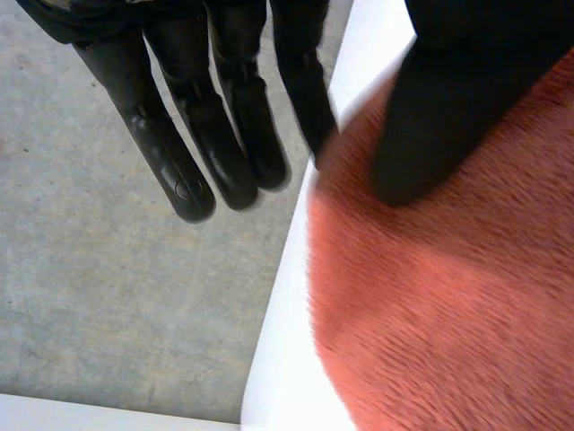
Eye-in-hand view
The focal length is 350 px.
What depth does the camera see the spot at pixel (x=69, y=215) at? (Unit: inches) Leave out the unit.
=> 18.8
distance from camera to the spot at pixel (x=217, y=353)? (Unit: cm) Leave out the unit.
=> 53.8
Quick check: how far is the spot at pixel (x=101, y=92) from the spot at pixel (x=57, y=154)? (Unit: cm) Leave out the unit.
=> 10.4
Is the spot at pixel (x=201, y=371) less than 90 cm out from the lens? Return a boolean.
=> true
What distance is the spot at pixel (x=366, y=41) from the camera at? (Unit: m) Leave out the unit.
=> 0.418
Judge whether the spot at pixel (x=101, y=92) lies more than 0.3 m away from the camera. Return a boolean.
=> true
